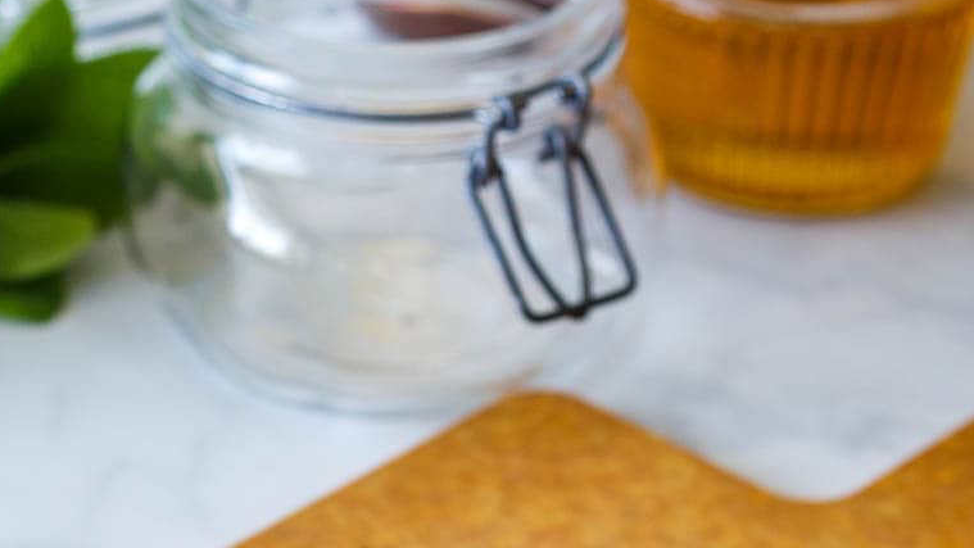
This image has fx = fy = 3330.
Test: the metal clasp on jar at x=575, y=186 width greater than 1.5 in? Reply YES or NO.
NO
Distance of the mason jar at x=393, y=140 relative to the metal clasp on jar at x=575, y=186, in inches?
Just about 1.7 in.
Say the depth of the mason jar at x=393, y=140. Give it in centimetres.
Maybe 70.3 cm.
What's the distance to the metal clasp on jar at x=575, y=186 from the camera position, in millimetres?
Depth: 715 mm.
